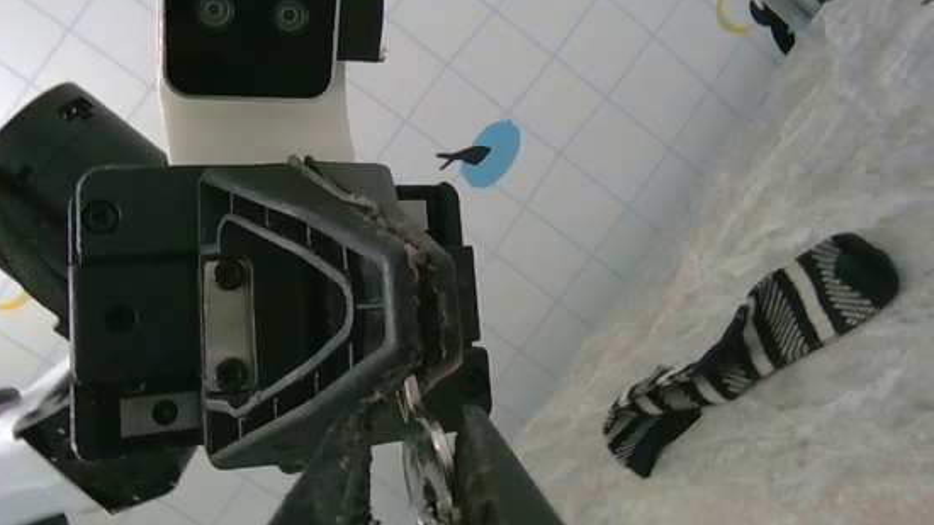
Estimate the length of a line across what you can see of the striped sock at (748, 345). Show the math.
Actual size ≈ 24.9 cm
Endpoints: (607, 445), (883, 251)
Size in pixels = √((883 − 607)² + (445 − 251)²) = 337 px
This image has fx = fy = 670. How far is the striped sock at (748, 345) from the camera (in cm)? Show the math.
Depth = focal length × actual size / size in pixels = 670 × 24.9 / 337 = 49.5 cm
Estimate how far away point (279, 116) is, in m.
0.174
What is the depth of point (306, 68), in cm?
17.3
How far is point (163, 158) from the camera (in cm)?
24.1
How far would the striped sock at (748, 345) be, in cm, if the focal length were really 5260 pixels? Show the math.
Depth = focal length × actual size / size in pixels = 5260 × 24.9 / 337 = 388.6 cm
